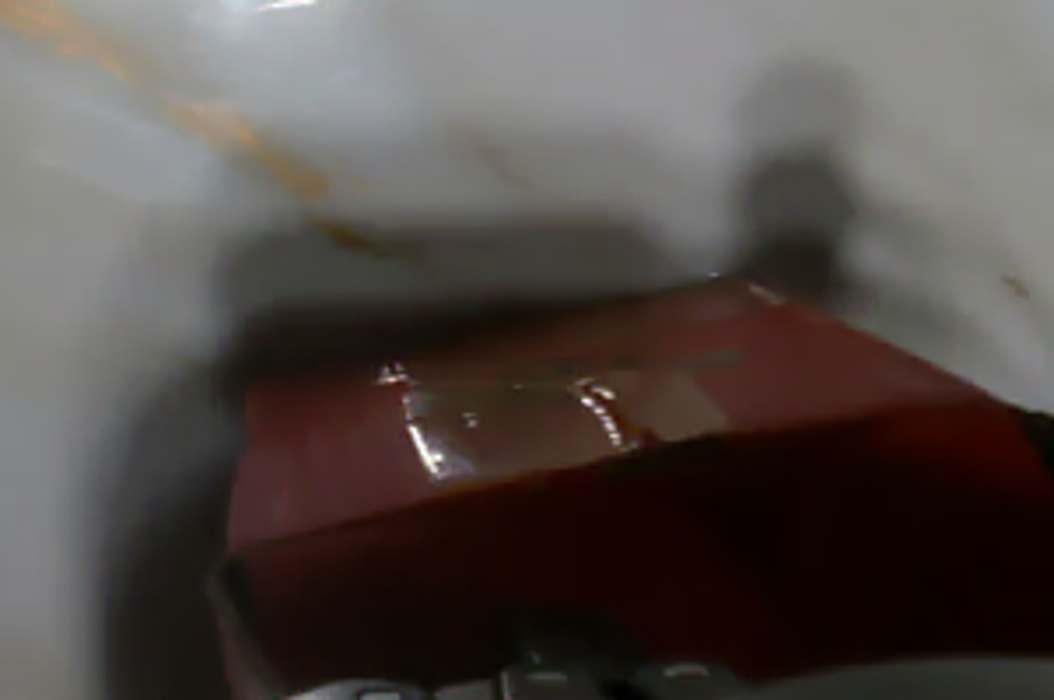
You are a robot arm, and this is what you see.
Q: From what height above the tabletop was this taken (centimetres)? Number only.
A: 36.7
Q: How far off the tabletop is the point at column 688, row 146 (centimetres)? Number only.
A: 0.0
